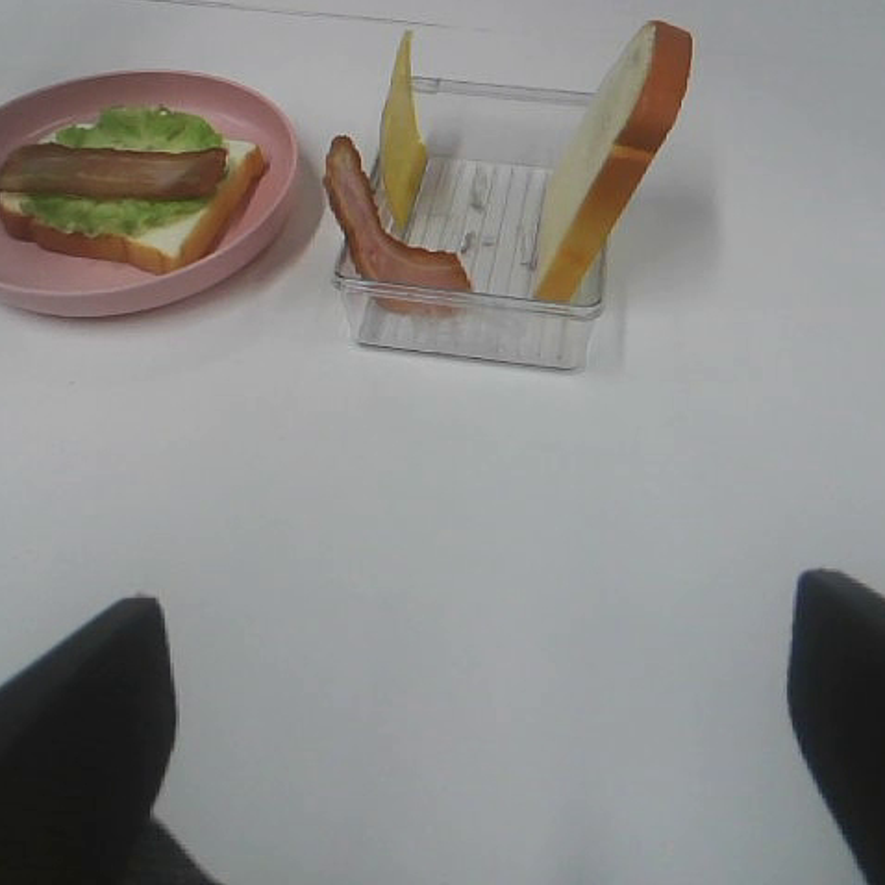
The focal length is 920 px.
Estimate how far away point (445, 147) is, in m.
0.59
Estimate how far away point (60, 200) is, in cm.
51.4
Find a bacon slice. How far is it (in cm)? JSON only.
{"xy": [102, 173], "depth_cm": 52.4}
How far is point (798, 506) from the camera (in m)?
0.42
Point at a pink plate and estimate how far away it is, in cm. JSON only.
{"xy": [32, 278], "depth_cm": 50.4}
